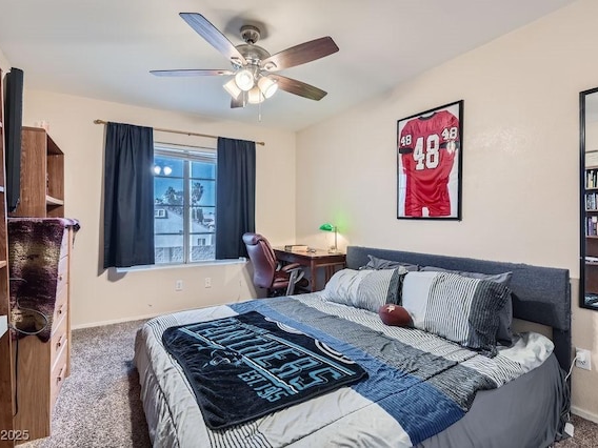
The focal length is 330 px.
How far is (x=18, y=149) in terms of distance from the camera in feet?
5.43

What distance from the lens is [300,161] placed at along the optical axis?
184 inches

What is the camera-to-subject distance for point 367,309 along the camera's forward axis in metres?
2.48

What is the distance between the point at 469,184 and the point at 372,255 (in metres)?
1.15

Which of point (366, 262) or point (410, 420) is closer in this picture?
point (410, 420)

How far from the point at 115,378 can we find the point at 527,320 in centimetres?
290

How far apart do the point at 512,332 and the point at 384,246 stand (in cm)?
139

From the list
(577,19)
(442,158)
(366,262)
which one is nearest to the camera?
(577,19)

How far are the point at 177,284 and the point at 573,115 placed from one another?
4016 mm

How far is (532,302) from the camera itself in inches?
81.2

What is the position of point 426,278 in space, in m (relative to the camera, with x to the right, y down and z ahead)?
(0.87, 0.37, 2.21)

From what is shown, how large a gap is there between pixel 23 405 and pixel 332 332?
173 cm

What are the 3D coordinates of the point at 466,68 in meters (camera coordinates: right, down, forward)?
(1.29, -1.19, 2.49)

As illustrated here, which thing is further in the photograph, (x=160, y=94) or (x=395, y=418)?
(x=160, y=94)

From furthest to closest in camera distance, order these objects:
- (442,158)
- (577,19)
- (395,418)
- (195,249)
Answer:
(195,249) > (442,158) > (577,19) > (395,418)

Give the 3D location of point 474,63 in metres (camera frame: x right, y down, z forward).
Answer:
(1.32, -1.21, 2.44)

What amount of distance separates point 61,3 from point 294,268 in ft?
9.32

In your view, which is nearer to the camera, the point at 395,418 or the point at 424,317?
the point at 395,418

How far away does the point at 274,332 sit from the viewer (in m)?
1.99

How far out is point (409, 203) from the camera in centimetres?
298

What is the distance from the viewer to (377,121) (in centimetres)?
333

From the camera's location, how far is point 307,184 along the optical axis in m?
4.50

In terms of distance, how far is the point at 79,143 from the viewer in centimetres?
352
